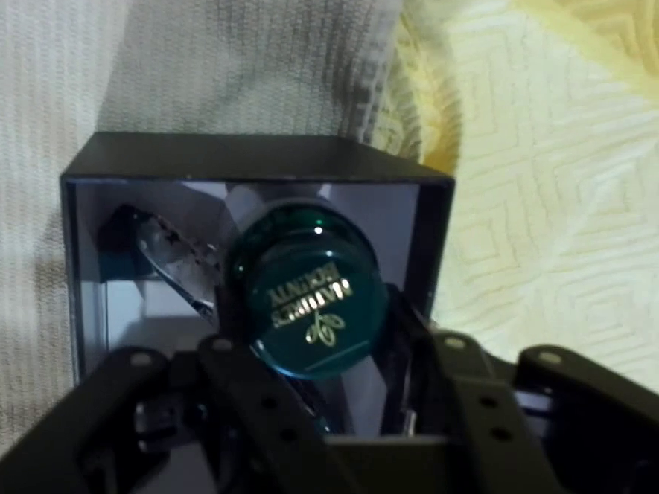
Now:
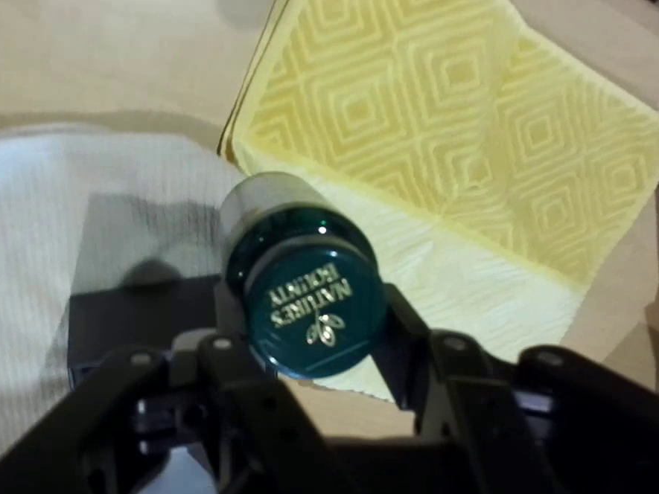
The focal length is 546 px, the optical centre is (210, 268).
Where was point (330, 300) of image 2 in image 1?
moved
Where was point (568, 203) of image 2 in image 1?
out of view
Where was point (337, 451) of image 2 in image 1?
on the gripper
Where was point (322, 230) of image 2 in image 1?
moved
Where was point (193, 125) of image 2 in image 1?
out of view
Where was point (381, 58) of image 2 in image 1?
out of view
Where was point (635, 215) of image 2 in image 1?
out of view
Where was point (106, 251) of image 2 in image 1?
[157, 68]
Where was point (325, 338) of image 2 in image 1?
moved
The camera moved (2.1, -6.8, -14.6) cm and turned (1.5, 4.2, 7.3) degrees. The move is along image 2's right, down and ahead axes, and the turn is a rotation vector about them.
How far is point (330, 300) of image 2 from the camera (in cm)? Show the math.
Same point in image 1: it moved, so can't triangulate
Depth ≈ 14.9 cm
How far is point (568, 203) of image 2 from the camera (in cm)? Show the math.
Same point in image 1: out of view, so can't triangulate
Depth ≈ 48.5 cm
